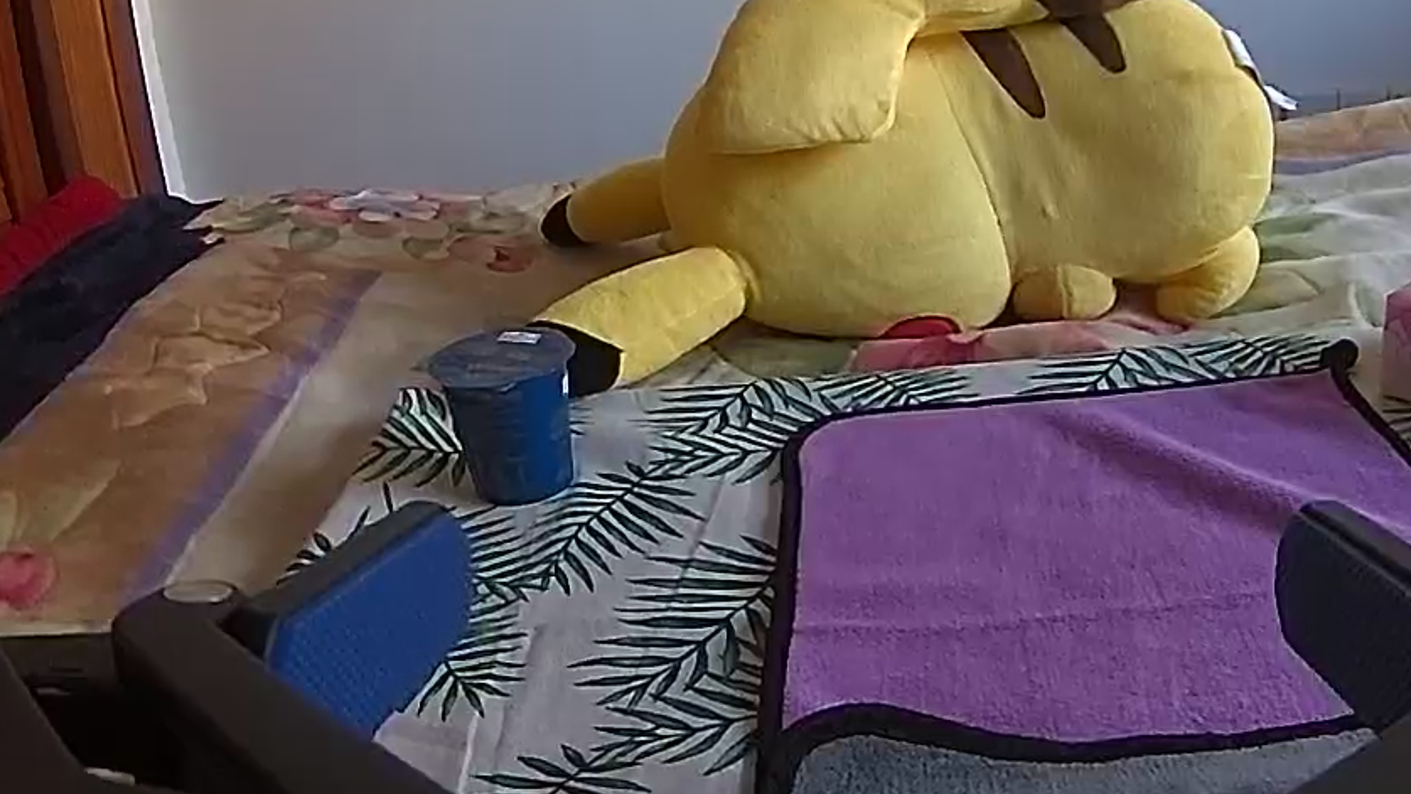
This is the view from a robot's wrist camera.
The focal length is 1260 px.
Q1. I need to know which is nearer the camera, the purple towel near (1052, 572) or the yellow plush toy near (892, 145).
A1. the purple towel

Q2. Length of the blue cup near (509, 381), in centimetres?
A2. about 7.9 centimetres

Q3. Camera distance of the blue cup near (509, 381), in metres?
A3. about 0.527 metres

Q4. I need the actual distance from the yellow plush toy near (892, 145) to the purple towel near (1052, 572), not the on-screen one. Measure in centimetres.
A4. about 31.5 centimetres

